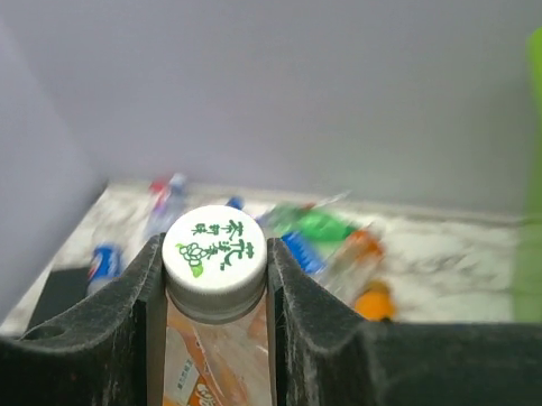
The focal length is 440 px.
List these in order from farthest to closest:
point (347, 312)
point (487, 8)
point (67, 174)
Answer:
point (67, 174) > point (487, 8) > point (347, 312)

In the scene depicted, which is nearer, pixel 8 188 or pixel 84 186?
pixel 8 188

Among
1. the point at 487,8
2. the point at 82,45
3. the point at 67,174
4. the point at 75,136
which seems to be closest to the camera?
the point at 487,8

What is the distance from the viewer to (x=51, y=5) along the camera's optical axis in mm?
730

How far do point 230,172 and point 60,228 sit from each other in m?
0.462

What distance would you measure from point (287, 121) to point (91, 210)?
0.566 meters

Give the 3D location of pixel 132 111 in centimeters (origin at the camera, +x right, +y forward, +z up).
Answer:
(-27.5, 85.2, 18.2)

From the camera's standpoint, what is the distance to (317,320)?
0.264ft

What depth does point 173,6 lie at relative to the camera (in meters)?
0.669

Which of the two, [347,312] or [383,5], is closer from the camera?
[347,312]

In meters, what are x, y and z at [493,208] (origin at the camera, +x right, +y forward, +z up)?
(0.379, 0.775, -0.008)

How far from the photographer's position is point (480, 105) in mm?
653

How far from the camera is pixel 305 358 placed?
6.6cm

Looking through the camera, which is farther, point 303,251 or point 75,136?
point 75,136

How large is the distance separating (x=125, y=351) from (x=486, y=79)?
667mm

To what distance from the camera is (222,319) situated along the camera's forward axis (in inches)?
5.04

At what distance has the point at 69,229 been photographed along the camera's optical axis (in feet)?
3.452

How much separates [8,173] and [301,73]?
0.645 meters

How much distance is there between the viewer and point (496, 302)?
687mm

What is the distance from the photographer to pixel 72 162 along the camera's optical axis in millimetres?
1019

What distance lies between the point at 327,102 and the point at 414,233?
289 mm

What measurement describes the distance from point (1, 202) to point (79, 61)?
34.0cm

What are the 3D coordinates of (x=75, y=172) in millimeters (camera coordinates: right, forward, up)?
(-477, 1039, 75)
